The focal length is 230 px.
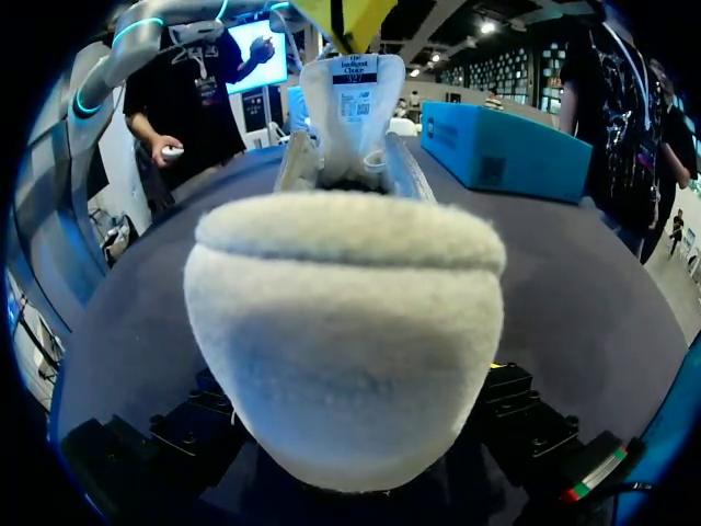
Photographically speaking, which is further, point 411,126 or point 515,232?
point 411,126

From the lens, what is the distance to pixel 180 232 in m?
0.281

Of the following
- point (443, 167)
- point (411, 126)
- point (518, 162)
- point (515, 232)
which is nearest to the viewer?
point (515, 232)

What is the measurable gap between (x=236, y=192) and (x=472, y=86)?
680.3 centimetres

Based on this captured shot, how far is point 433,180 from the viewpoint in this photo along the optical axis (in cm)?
36.6

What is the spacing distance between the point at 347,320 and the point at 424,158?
21.41 inches

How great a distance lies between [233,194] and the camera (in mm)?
378

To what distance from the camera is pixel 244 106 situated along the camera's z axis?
3.304 metres

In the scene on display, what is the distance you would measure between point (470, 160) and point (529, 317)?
27.0 centimetres

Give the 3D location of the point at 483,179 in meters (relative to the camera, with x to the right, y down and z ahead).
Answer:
(0.191, -0.147, 0.320)

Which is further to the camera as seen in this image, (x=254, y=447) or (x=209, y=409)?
(x=254, y=447)

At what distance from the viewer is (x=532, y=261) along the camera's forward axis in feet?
0.646

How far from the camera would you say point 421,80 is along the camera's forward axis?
4314 mm

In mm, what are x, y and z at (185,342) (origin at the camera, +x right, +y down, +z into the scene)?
(-146, 59, 137)

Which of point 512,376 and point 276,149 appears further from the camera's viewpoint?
point 276,149

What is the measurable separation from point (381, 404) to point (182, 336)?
18.6 cm

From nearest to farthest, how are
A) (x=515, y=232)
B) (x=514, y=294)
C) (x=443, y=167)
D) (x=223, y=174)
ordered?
(x=514, y=294)
(x=515, y=232)
(x=443, y=167)
(x=223, y=174)

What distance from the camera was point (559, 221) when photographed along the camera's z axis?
0.265 meters

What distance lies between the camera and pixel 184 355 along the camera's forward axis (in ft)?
0.421

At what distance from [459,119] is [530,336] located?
36.2 centimetres

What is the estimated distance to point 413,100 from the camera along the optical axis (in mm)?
4661

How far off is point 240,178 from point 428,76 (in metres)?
6.344

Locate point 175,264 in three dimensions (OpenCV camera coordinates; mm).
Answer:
(-239, -6, 217)
